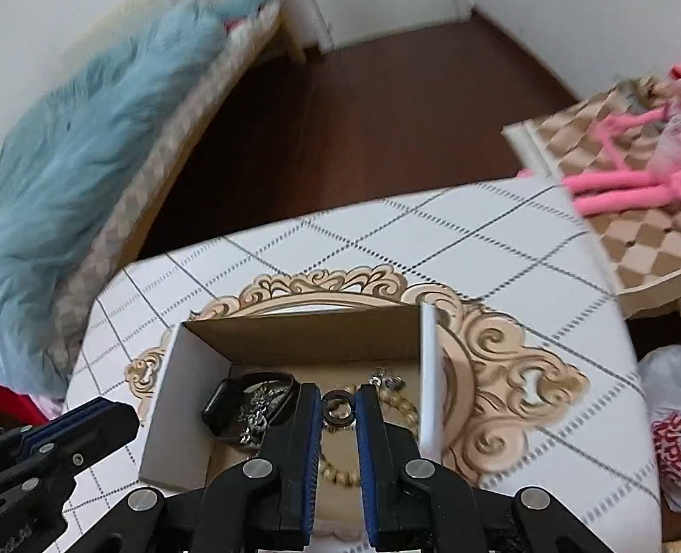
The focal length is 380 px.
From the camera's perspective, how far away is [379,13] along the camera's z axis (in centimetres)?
181.1

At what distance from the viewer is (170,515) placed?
6.0 centimetres

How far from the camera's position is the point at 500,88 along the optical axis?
1230 mm

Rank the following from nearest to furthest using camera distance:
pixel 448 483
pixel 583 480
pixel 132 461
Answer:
pixel 448 483
pixel 583 480
pixel 132 461

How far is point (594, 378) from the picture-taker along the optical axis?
7.89 inches

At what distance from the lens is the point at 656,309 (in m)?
0.420

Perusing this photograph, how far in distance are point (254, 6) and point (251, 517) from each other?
187.6 centimetres

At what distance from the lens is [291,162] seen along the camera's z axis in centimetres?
132.2

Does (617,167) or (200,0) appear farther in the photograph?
(200,0)

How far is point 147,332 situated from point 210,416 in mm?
180

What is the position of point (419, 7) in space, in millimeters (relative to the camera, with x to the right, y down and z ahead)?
(463, -1586, 1752)

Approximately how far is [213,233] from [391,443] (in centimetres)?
124.1

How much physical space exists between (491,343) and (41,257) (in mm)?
605

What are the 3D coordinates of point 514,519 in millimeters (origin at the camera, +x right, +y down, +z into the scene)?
(34, 46, 56)

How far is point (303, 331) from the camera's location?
0.782 feet

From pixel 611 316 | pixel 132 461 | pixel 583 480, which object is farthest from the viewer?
pixel 132 461

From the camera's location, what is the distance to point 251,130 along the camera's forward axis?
1627mm

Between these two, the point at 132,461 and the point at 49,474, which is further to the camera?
the point at 132,461

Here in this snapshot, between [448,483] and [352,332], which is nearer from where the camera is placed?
[448,483]

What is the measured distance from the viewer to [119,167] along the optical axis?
62.0cm

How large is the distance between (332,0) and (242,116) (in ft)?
2.939

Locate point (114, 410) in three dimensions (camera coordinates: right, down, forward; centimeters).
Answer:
(-9.9, 5.7, 13.6)

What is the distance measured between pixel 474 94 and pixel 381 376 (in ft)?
4.410
